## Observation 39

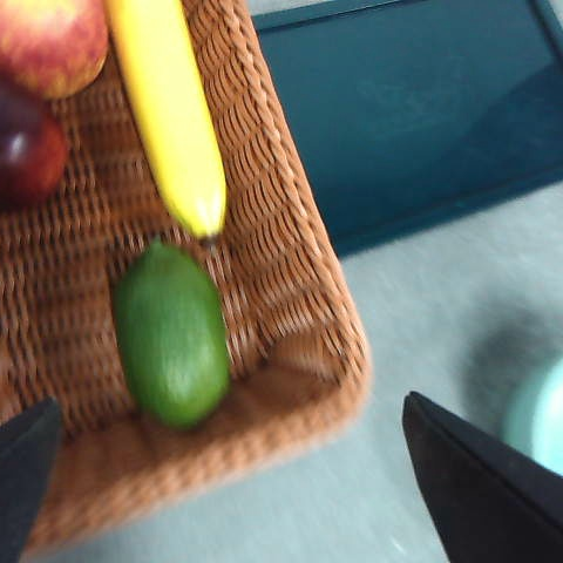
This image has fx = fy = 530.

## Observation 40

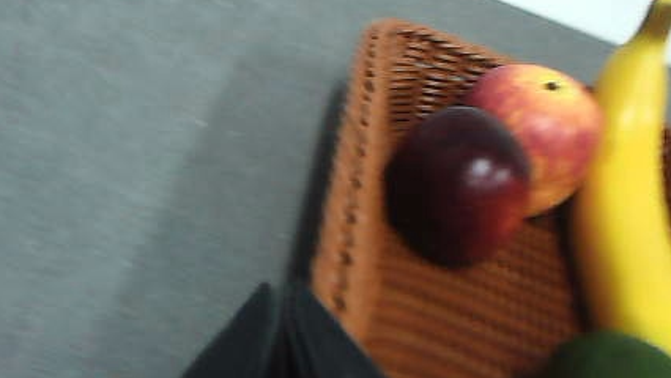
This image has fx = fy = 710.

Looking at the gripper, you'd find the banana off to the right in this shot.
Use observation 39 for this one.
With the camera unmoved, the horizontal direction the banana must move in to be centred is right.
